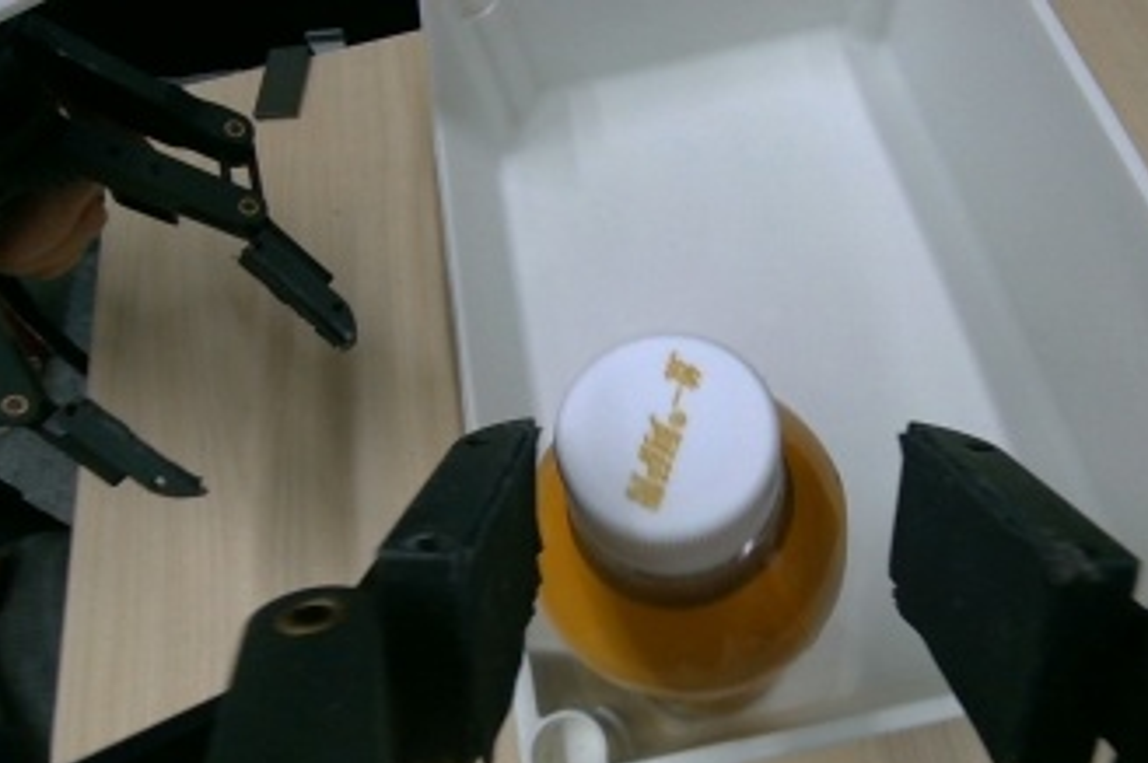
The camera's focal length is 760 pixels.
Query: Looking at this image, is the white cap near (666,425) narrow enough for a gripper whose fingers open to 0.01 m?
Result: no
Query: Which vertical direction in the frame gets the white cap near (666,425) over to the white tray near (820,183)?
Result: up
Query: The white tray near (820,183) doesn't move, so does the white cap near (666,425) have to travel farther from the camera or closer to the camera to get to it?
Result: farther
Query: Please say which way the white tray near (820,183) must be moved horizontally for it to be centred in this photo.
Result: left
